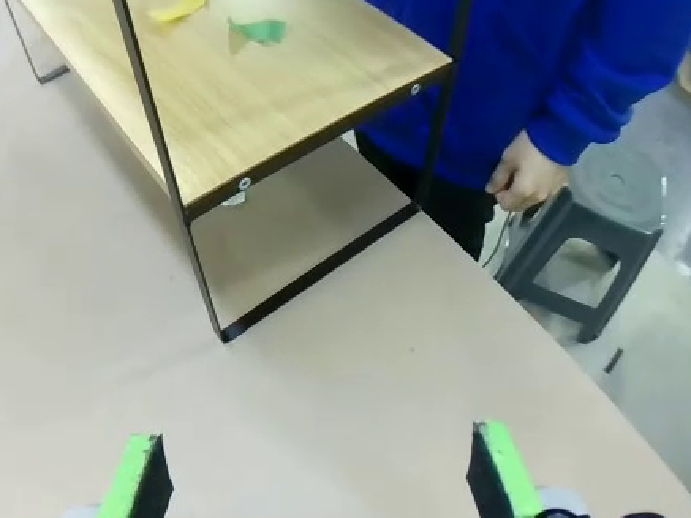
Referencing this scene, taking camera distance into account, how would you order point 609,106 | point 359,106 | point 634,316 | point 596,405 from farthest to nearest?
point 634,316 → point 609,106 → point 596,405 → point 359,106

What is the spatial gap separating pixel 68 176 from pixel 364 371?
1.092 feet

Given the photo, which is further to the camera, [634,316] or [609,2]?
[634,316]

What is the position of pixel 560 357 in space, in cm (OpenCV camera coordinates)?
(17.1, 7.7, 42.6)

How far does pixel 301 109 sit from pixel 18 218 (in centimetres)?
31.4

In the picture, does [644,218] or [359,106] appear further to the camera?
[644,218]

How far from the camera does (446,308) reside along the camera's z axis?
0.444m

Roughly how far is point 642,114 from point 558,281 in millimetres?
934

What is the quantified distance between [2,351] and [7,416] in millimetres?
57

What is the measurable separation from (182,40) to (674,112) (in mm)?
2099

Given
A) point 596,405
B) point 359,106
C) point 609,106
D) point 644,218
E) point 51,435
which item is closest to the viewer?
point 359,106

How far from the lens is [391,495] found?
0.363 metres

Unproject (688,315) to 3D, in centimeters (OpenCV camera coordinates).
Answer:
(98.1, 14.9, 141.7)

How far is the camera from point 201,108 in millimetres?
321

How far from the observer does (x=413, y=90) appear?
349mm

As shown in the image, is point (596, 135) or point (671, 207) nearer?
point (596, 135)

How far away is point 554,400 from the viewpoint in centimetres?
40.6

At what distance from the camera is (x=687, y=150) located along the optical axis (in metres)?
1.778

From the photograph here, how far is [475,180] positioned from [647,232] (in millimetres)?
584

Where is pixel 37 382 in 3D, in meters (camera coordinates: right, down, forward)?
(-0.236, 0.095, 0.386)

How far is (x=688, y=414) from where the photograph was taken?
4.132 feet

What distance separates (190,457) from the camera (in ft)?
1.204

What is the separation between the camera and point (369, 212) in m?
0.490
